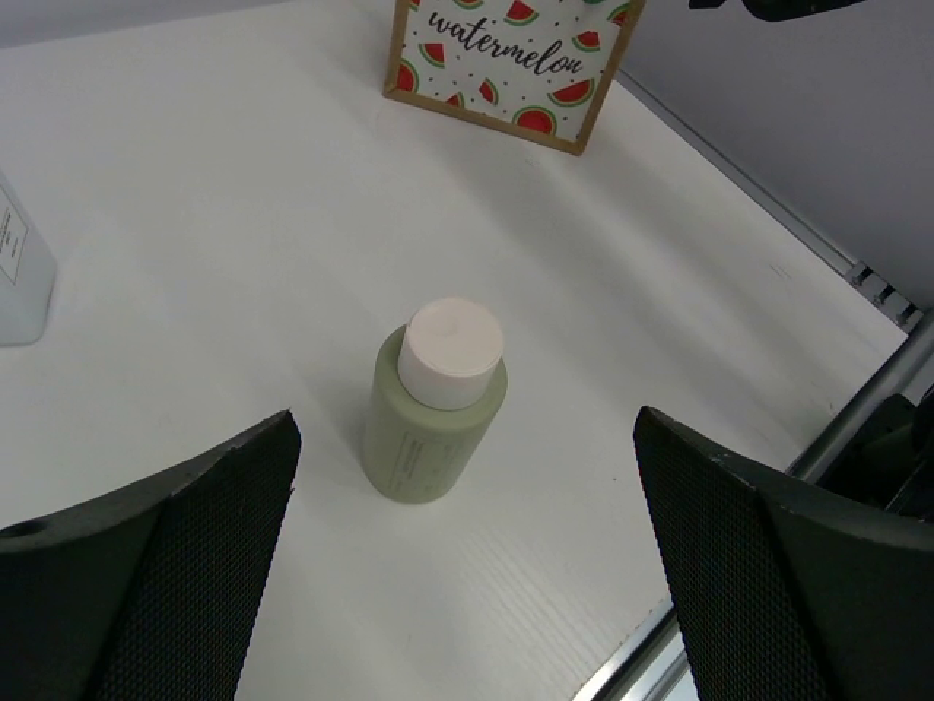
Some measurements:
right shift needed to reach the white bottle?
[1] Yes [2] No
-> 2
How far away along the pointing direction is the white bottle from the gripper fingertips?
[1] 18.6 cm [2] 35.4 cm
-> 1
